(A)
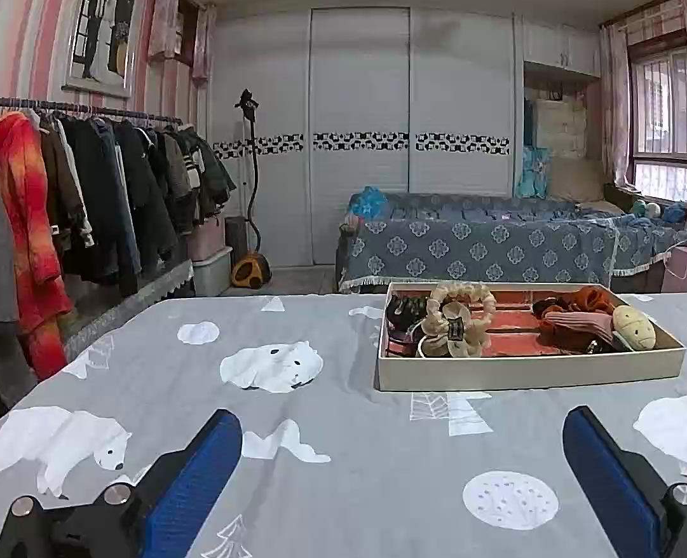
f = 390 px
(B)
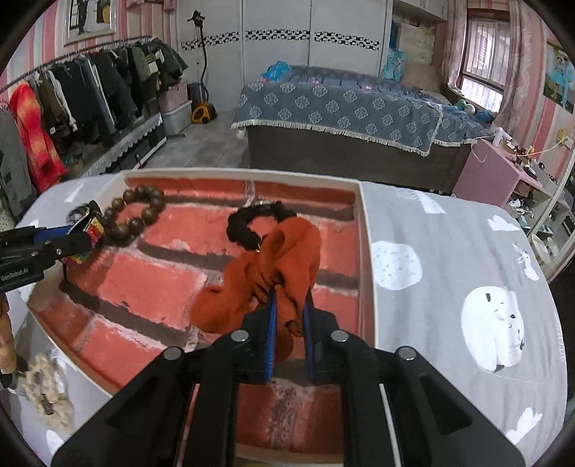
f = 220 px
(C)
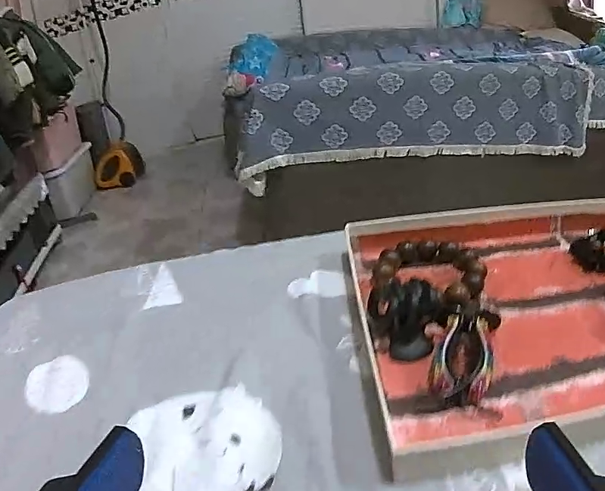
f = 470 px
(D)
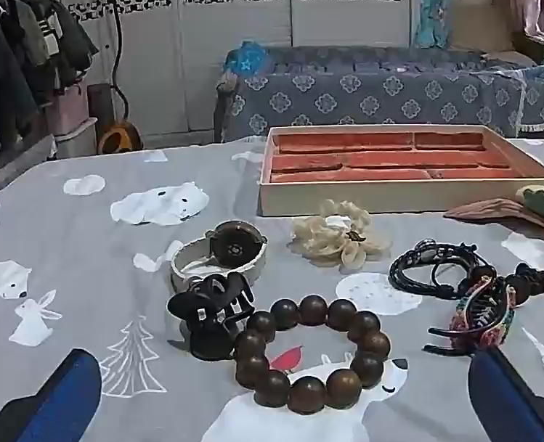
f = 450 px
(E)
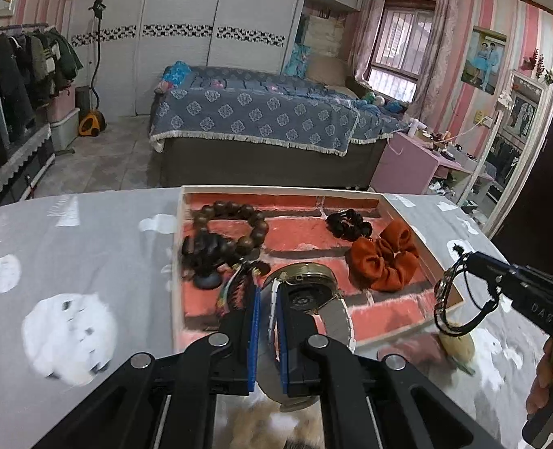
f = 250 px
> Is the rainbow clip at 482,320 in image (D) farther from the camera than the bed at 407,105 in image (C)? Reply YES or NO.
NO
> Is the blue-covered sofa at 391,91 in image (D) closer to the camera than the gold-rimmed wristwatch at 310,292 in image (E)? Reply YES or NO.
NO
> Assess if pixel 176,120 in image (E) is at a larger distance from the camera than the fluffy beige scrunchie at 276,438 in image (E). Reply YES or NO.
YES
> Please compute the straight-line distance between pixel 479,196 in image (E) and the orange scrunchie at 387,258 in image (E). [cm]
289.0
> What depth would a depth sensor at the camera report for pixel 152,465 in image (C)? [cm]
25.3
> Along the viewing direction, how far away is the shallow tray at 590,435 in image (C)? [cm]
21.1
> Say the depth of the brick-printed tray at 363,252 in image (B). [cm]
17.6
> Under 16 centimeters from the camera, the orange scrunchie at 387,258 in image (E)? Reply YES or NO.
NO
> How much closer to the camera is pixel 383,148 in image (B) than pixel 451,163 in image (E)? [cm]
29.8
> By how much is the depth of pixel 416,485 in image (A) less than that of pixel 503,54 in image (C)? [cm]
213.5
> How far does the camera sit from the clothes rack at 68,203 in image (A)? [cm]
116.6
